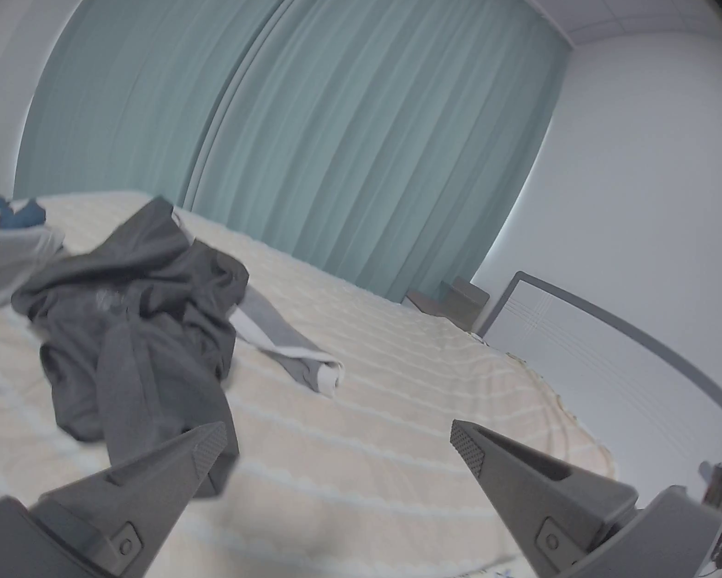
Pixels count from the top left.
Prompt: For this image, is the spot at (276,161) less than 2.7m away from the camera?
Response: Yes.

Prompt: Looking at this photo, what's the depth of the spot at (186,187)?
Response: 0.971m.

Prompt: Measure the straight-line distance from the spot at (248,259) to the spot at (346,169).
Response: 0.738m.

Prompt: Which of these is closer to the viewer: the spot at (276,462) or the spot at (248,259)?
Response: The spot at (276,462).

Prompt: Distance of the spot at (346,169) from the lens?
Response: 1.163m.

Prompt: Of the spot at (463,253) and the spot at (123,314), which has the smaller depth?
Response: The spot at (123,314).

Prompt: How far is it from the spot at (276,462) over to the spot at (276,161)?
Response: 1.240m.

